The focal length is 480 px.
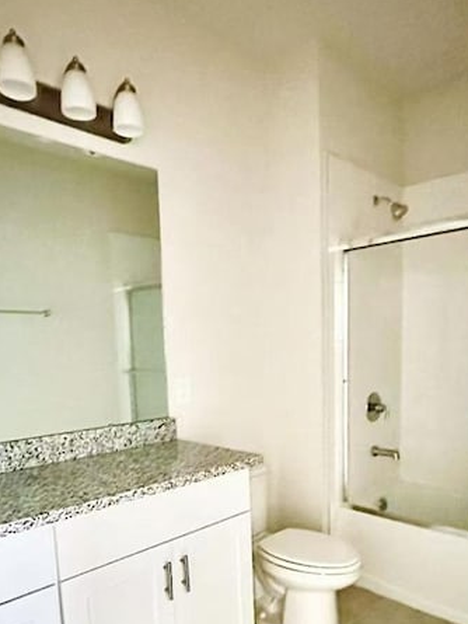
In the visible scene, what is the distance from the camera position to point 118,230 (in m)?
2.05

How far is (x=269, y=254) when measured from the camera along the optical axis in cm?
261

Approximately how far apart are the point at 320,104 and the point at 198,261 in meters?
0.94

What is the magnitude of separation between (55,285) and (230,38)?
1436mm

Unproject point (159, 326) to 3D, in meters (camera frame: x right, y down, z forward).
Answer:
(-0.32, 0.09, 2.09)

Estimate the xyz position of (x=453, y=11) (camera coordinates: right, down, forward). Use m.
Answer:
(0.93, -1.22, 2.34)

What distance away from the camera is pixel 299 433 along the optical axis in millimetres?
2419

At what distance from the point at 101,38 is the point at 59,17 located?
0.16 m

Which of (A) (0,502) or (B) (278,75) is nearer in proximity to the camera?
(A) (0,502)

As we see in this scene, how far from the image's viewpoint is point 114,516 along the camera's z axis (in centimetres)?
130

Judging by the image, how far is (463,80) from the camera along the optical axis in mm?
2839

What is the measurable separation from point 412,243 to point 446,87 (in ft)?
2.65

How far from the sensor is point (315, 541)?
1.92 meters

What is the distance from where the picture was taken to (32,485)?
141 centimetres

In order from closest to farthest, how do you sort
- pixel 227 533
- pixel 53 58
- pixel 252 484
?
pixel 227 533
pixel 53 58
pixel 252 484

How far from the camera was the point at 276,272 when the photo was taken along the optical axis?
2579 mm

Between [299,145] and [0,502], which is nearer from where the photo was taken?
[0,502]

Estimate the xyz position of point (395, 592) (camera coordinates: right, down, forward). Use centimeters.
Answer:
(80, 139, 212)

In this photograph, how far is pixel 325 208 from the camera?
246 cm

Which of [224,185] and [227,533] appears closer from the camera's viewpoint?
[227,533]

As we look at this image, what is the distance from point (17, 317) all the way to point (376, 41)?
6.71 ft

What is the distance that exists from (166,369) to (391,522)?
1325 millimetres

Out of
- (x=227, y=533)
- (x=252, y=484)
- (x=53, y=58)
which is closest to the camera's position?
(x=227, y=533)
